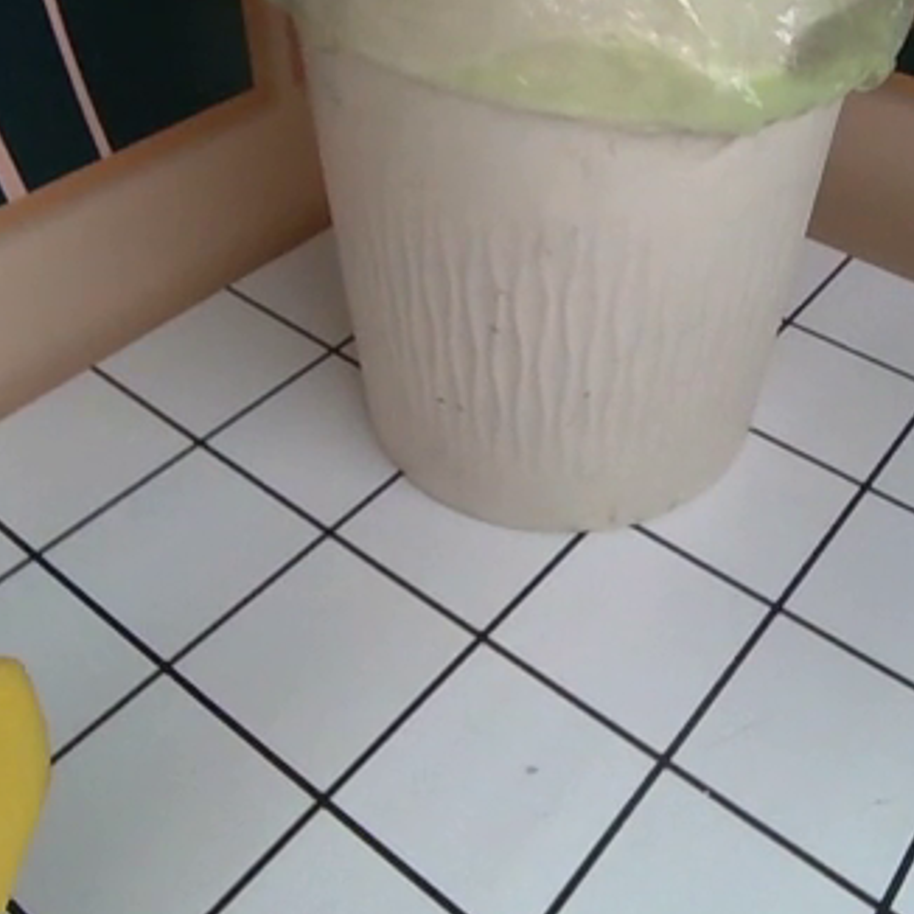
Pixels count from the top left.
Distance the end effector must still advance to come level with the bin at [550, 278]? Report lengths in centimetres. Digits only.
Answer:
33.8
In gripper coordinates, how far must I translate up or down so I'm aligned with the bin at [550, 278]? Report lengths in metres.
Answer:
down: 0.115
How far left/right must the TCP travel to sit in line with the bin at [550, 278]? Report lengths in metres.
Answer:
left: 0.012
